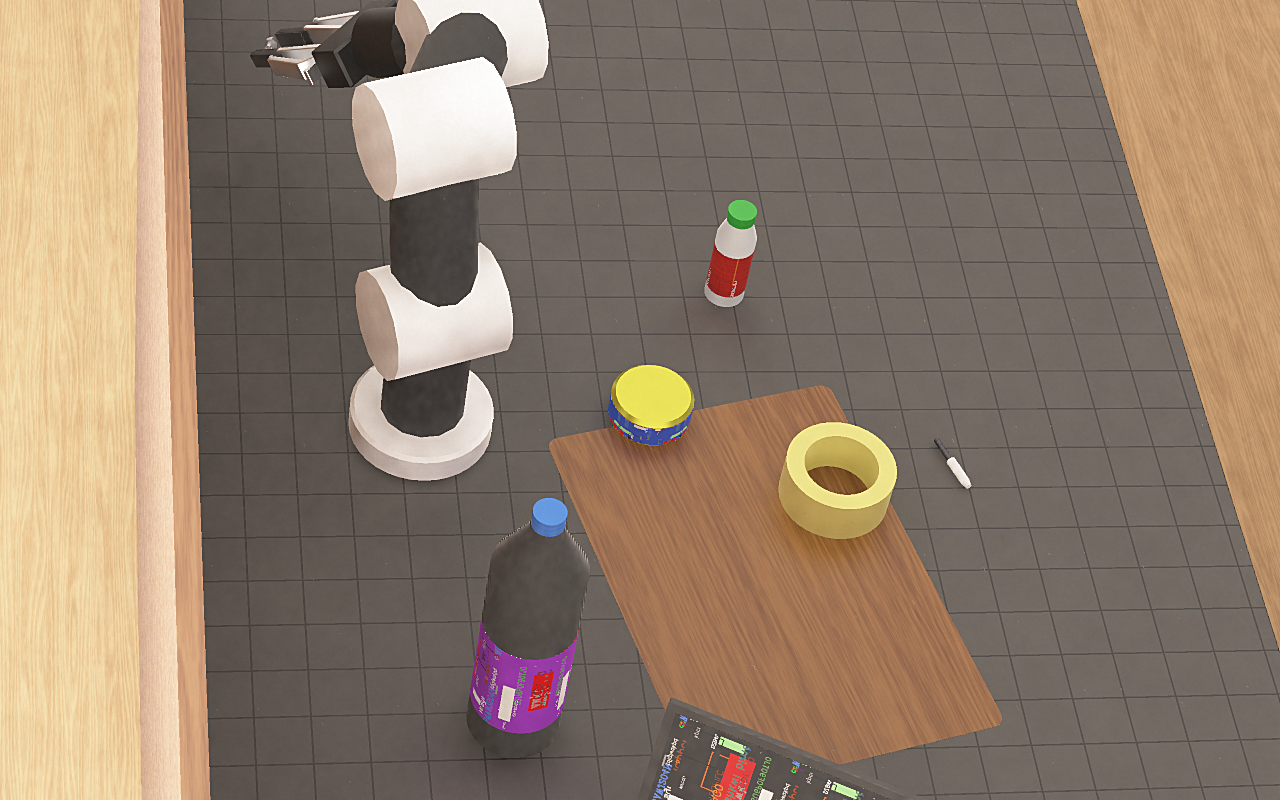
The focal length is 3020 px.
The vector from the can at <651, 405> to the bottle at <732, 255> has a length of 0.7ft.
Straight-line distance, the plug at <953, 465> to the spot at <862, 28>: 2.2ft.
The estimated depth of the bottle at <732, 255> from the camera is 10.3ft.
